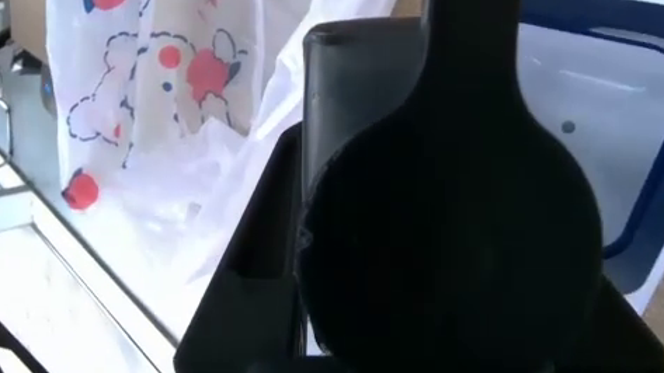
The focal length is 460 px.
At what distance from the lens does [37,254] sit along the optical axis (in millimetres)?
2507

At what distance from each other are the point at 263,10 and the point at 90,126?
0.440 feet

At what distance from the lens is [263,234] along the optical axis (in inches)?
3.59

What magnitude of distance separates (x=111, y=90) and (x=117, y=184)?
2.40 inches

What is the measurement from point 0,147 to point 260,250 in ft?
10.446

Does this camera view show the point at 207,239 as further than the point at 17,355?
No

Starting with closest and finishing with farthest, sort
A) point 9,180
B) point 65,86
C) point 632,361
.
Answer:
point 632,361 → point 65,86 → point 9,180

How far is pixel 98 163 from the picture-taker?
0.305 m

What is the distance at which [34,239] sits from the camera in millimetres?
2510

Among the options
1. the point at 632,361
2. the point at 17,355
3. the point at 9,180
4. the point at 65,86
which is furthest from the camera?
the point at 9,180

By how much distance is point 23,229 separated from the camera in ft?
8.318

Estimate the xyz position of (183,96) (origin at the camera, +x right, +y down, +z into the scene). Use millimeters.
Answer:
(-104, -64, 318)

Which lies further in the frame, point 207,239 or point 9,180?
point 9,180

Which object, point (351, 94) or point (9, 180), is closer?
point (351, 94)

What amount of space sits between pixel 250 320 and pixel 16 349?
0.487 metres

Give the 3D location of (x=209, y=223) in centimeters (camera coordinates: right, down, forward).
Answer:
(-6.0, 1.8, 23.0)

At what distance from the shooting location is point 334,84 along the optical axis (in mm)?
83

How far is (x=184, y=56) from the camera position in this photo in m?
0.311

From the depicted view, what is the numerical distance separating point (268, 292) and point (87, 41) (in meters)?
0.251

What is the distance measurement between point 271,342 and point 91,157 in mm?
276

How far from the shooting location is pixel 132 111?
1.029ft

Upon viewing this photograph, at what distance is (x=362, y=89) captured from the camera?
0.269 feet

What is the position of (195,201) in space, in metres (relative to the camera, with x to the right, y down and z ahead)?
(-0.083, 0.008, 0.281)
